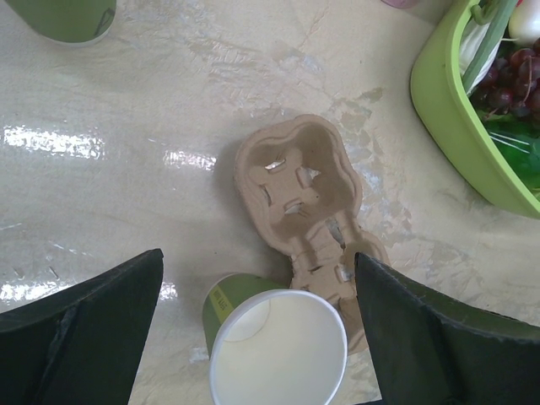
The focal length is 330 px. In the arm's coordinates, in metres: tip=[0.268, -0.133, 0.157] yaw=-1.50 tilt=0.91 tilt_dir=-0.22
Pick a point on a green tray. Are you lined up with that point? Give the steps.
Green tray: at (443, 105)
Spot straight below the gripper: (204, 235)
Offset right in the picture ≈ 0.214 m
Offset up in the picture ≈ 0.123 m
Picture right, in the arm's axes = (cos(yaw), sin(yaw)) = (cos(-1.50), sin(-1.50)) = (0.071, -0.997)
Picture up, in the arm's axes = (-sin(yaw), cos(yaw)) = (0.997, 0.071)
Move = offset right * picture right + offset up * picture up = 0.214 * (0.071, -0.997) + 0.123 * (0.997, 0.071) = (0.138, -0.205) m
Target = tip + move = (0.268, -0.133) + (0.138, -0.205) = (0.406, -0.338) m
Length of the move = sqrt(0.138^2 + (-0.205)^2) = 0.247 m
Lined up (within 0.02 m)? 0.247 >= 0.02, so no
